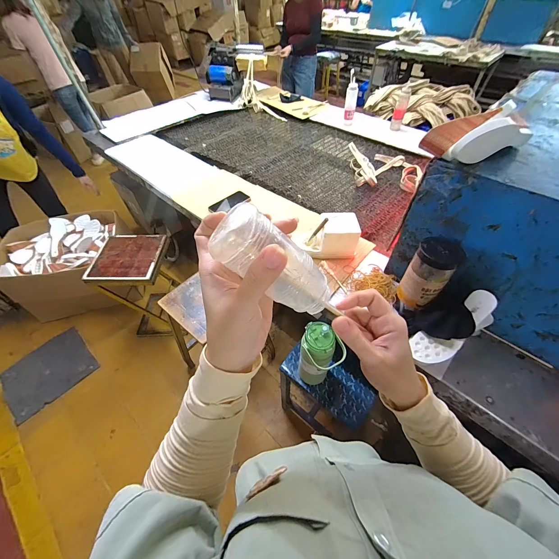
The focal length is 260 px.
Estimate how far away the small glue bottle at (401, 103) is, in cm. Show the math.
Edge pixels: (409, 81), (393, 131)
Physical size ≈ 27.8 cm
Size in the image = √((409 - 393)² + (131 - 81)²) = 52 px
Depth = focal length × physical size / size in the image = 260 × 27.8 / 52 = 139.0 cm
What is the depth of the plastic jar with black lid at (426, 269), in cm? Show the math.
Edge pixels: (440, 236), (400, 311)
Physical size ≈ 20.4 cm
Size in the image = √((440 - 400)² + (311 - 236)²) = 85 px
Depth = focal length × physical size / size in the image = 260 × 20.4 / 85 = 62.4 cm
